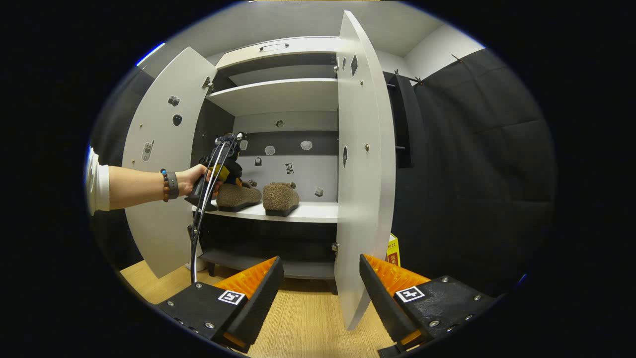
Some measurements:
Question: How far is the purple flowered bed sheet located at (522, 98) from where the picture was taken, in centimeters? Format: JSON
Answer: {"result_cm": null}

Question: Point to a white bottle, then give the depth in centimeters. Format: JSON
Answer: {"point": null, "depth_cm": null}

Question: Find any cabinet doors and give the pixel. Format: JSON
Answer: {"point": [360, 164]}

